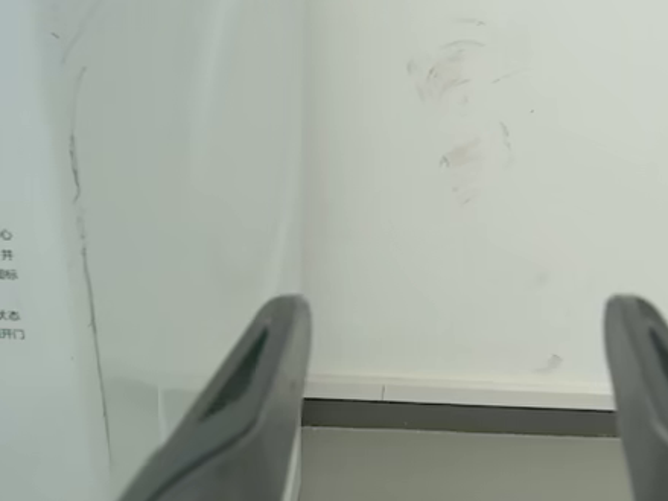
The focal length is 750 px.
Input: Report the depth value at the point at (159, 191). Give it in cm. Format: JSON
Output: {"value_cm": 31.3}
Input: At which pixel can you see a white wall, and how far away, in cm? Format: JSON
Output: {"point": [618, 38], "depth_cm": 79.8}
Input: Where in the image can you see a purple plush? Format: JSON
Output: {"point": null}
